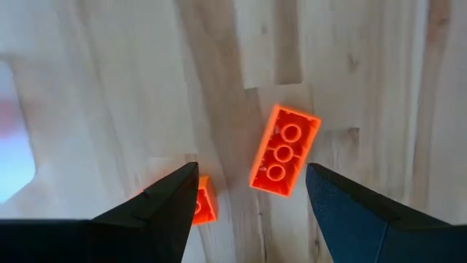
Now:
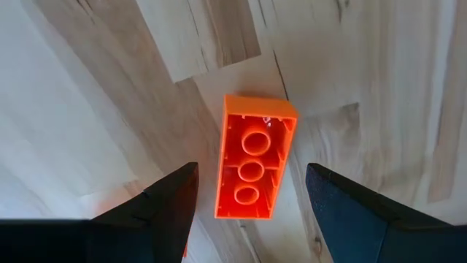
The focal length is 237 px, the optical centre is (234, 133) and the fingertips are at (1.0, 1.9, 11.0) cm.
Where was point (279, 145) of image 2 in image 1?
[304, 140]
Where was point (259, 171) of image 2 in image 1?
[289, 154]
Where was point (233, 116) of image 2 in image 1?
[281, 111]
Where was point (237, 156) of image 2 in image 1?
[276, 141]
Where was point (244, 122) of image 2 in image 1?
[286, 117]
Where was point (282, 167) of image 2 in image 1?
[304, 154]
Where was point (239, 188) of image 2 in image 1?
[272, 166]
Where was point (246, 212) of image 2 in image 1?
[273, 187]
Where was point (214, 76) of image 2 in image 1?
[271, 90]
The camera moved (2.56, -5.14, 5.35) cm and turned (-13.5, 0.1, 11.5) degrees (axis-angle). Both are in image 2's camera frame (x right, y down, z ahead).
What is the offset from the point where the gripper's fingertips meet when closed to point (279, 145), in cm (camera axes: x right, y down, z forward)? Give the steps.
Match in image 1: (304, 140)
Lens distortion: small
Corrected for the turn = (304, 140) rotated by (13.5, -0.1, -11.5) degrees = (300, 69)
Parallax in y = 69 - 145 = -76 px
Pixels from centre = 69 - 133 = -64 px
Depth = (focal length * move down - pixels from centre * move ahead) / parallax = (237 * (-5.14) - (-64) * 5.35) / (-76) = (-1218.18 - (-342.4)) / (-76) = -875.78 / (-76) = 11.5 cm
Right of the camera = (x - centre x) * depth / focal length = (279 - 234) * 11.5 / 237 = 2.2 cm
Down from the camera = (y - centre y) * depth / focal length = (145 - 133) * 11.5 / 237 = 0.6 cm
From the fingertips = (right, down, depth) - fingertips = (2.2, 0.6, 11.5) - (1.0, 1.9, 11.0) = (1.2, -1.3, 0.5) cm
Would closing now pinch that exact spot? maybe
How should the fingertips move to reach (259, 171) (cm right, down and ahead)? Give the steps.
Match in image 1: (289, 154)
Lens distortion: small
Corrected for the turn = (289, 154) rotated by (13.5, -0.1, -11.5) degrees = (287, 87)
Parallax in y = 87 - 171 = -84 px
Pixels from centre = 87 - 133 = -46 px
Depth = (focal length * move down - pixels from centre * move ahead) / parallax = (237 * (-5.14) - (-46) * 5.35) / (-84) = (-1218.18 - (-246.1)) / (-84) = -972.08 / (-84) = 11.6 cm
Right of the camera = (x - centre x) * depth / focal length = (259 - 234) * 11.6 / 237 = 1.2 cm
Down from the camera = (y - centre y) * depth / focal length = (171 - 133) * 11.6 / 237 = 1.9 cm
From the fingertips = (right, down, depth) - fingertips = (1.2, 1.9, 11.6) - (1.0, 1.9, 11.0) = (0.2, 0.0, 0.6) cm
Would closing now pinch that exact spot? maybe
